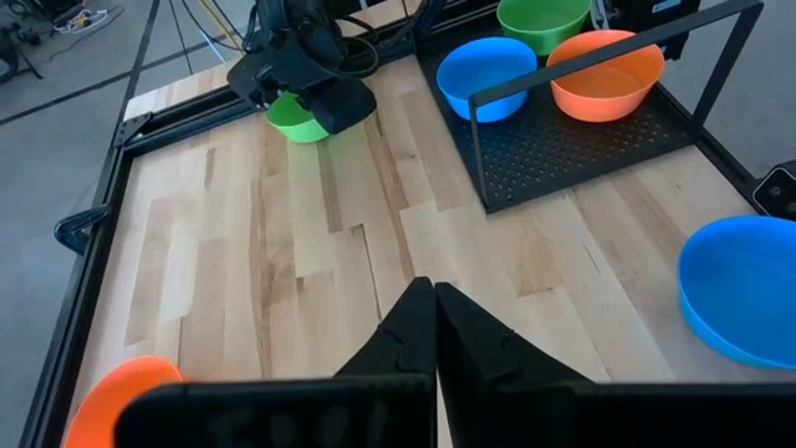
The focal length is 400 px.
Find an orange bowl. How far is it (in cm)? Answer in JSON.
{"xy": [590, 87], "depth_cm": 48.3}
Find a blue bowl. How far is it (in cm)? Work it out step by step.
Pixel: (736, 266)
Edge pixels: (736, 218), (736, 360)
Apparent span = 360 - 218 = 142 px
Actual span ≈ 11.3 cm
Distance = focal length * actual span / apparent span = 400 * 11.3 / 142 = 31.8 cm
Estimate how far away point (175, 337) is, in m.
0.453
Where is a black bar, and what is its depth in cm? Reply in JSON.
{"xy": [692, 19], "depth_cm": 30.0}
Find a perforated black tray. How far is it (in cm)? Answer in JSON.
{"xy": [549, 151], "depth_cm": 45.7}
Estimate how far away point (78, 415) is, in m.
0.375
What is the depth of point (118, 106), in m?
2.638
